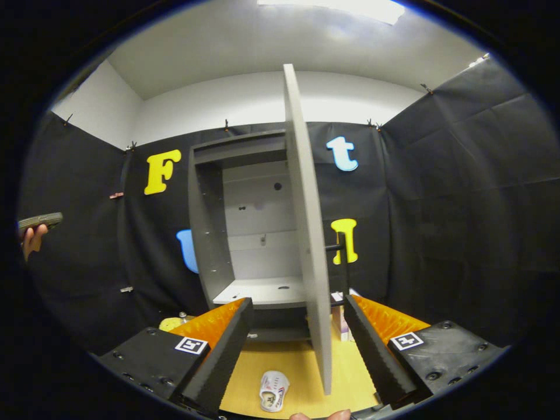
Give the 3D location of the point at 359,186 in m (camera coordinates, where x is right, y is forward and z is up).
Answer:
(0.450, 1.025, 0.160)

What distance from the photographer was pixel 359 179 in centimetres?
103.1

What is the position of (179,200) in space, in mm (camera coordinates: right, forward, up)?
(-586, 1002, 69)

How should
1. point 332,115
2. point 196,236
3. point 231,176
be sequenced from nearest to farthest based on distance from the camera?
point 196,236
point 231,176
point 332,115

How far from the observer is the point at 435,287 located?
647 millimetres

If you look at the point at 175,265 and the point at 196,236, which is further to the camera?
the point at 175,265

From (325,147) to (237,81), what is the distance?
1.041 m

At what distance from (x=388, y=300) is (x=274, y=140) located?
1221 mm

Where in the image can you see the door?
[306,233]

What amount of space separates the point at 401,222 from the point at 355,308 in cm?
104.9

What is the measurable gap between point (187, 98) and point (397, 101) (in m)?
1.776

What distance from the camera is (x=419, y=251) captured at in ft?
2.622

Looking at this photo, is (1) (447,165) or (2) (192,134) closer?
(1) (447,165)

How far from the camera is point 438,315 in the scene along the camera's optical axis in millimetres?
568

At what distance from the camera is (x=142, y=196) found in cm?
98.3

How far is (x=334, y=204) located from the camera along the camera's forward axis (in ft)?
3.304

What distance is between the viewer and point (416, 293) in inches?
30.45

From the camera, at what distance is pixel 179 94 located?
3.917ft
